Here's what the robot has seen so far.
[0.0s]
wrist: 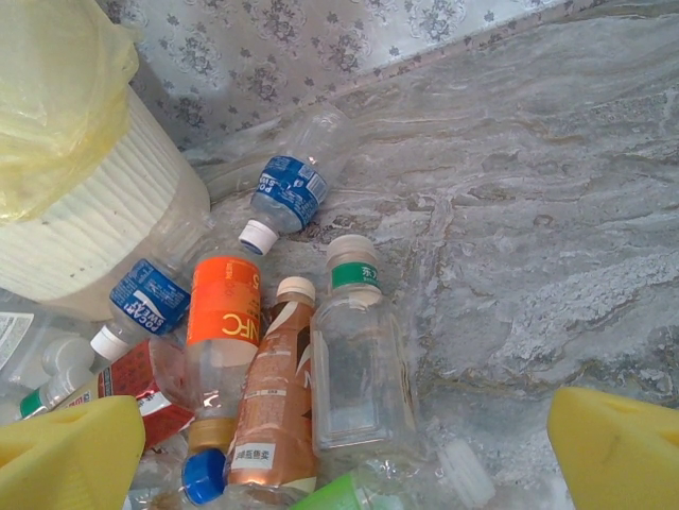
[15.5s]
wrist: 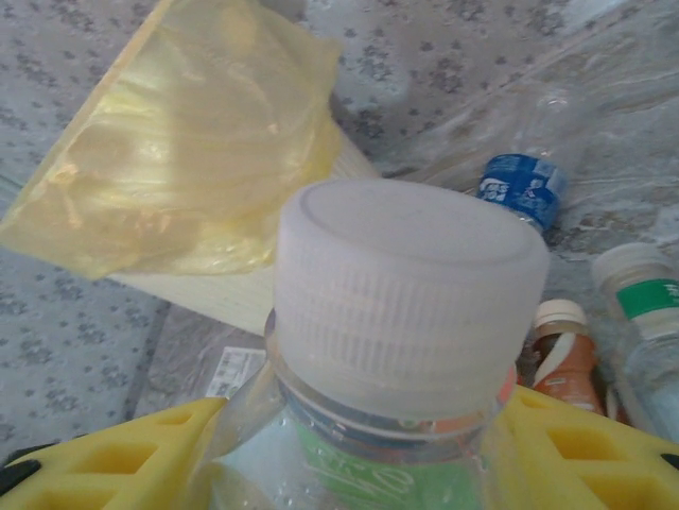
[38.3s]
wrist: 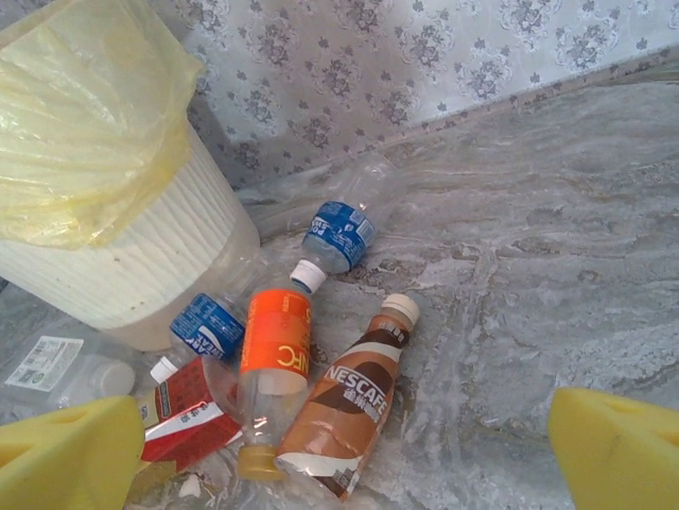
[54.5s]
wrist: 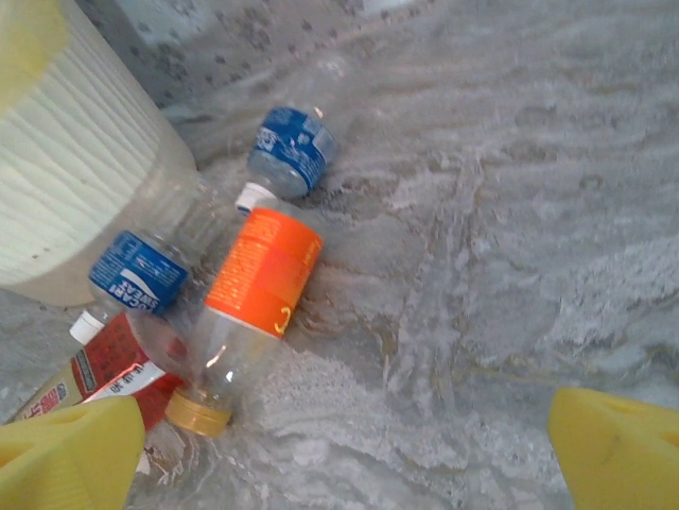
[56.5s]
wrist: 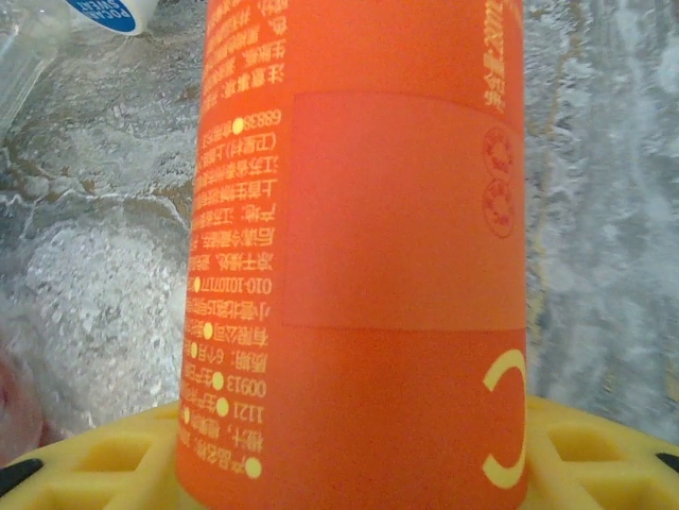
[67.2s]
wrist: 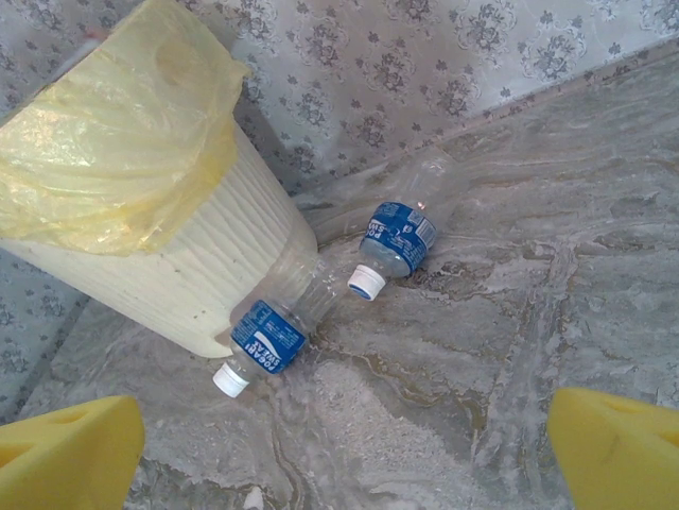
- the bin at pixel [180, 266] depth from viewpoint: 37.0 cm
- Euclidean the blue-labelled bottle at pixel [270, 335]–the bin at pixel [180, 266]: 10.3 cm
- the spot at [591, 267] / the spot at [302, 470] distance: 28.6 cm
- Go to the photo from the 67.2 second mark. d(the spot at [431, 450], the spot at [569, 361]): 11.6 cm
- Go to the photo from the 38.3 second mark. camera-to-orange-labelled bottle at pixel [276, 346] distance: 34.0 cm
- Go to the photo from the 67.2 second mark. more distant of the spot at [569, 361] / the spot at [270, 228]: The spot at [270, 228]
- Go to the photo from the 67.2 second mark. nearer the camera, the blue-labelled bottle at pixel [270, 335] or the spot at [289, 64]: The blue-labelled bottle at pixel [270, 335]
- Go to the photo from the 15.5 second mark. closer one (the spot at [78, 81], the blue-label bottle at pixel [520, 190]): The blue-label bottle at pixel [520, 190]
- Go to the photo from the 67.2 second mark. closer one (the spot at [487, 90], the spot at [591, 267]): The spot at [591, 267]
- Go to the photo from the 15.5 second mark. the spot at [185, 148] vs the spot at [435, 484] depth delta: 18.1 cm
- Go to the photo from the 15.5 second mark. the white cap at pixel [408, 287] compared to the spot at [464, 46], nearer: The white cap at pixel [408, 287]
